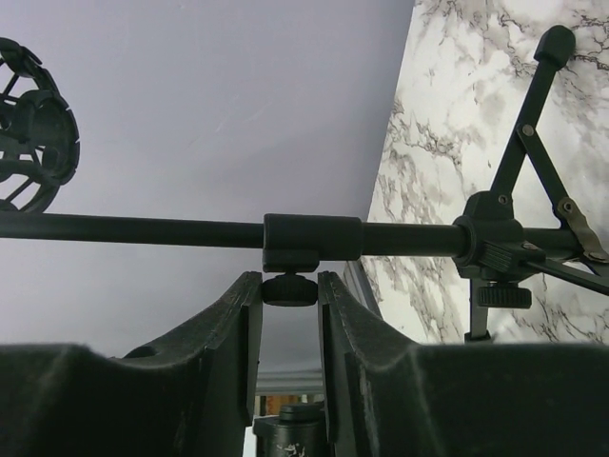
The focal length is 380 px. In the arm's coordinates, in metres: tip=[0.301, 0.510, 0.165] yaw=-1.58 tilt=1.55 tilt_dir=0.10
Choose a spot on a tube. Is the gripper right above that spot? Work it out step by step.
Tube: at (143, 230)
Going straight down, the gripper lands at: (480, 291)
Error right in the picture ≈ 0.009 m, ignoring height (the point only appears left of the landing spot because of the viewpoint)
Error up in the picture ≈ 0.012 m
Picture right, in the arm's axes = (cos(yaw), sin(yaw)) = (cos(-1.58), sin(-1.58)) = (-0.009, -1.000)
Picture up, in the arm's axes = (-sin(yaw), cos(yaw)) = (1.000, -0.009)
Move = error right × picture right + error up × picture up = 0.009 × (-0.009, -1.000) + 0.012 × (1.000, -0.009) = (0.012, -0.009) m
New position = tip + move = (0.301, 0.510) + (0.012, -0.009) = (0.313, 0.501) m
Length of the move = √(0.012² + (-0.009)²) = 0.015 m
Lined up (within 0.02 m)? 0.015 < 0.02, so yes
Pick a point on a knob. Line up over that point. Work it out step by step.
Knob: at (289, 288)
Going straight down, the gripper lands at: (480, 291)
Error right in the picture ≈ 0.010 m, ignoring height (the point only appears left of the landing spot because of the viewpoint)
Error up in the picture ≈ -0.009 m
Picture right, in the arm's axes = (cos(yaw), sin(yaw)) = (cos(-1.58), sin(-1.58)) = (-0.009, -1.000)
Picture up, in the arm's axes = (-sin(yaw), cos(yaw)) = (1.000, -0.009)
Move = error right × picture right + error up × picture up = 0.010 × (-0.009, -1.000) + (-0.009) × (1.000, -0.009) = (-0.009, -0.010) m
New position = tip + move = (0.301, 0.510) + (-0.009, -0.010) = (0.292, 0.500) m
Length of the move = √((-0.009)² + (-0.010)²) = 0.013 m
Lined up to begin with (within 0.02 m)? 0.013 < 0.02, so yes
